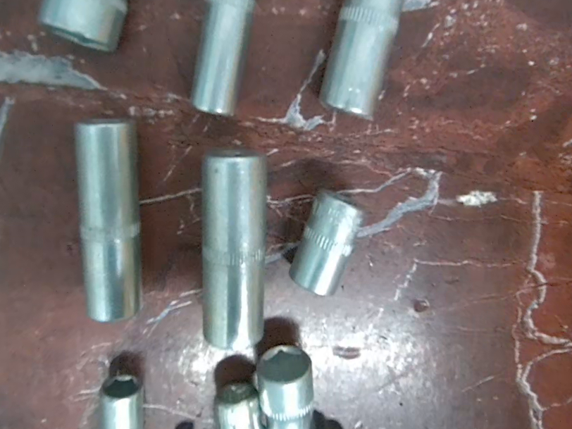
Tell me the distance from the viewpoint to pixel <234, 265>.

12.2 centimeters

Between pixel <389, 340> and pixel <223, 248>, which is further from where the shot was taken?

pixel <389, 340>

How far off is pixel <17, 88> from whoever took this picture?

11.7 centimeters

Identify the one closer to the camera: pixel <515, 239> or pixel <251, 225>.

pixel <251, 225>

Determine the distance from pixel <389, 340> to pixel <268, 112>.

7.5 centimeters

